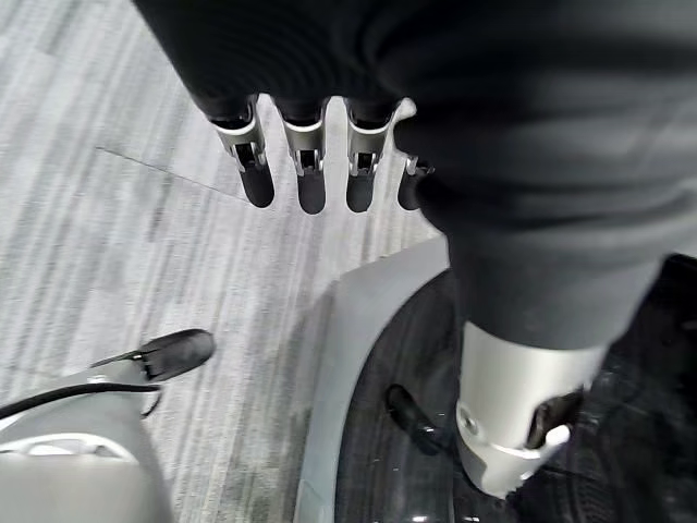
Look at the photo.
measured depth of pixel (302, 96) (centimeters): 8.4
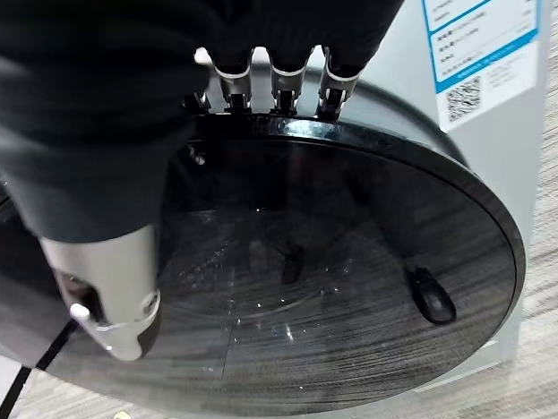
measured depth of pixel (219, 299) (centimeters): 21.1
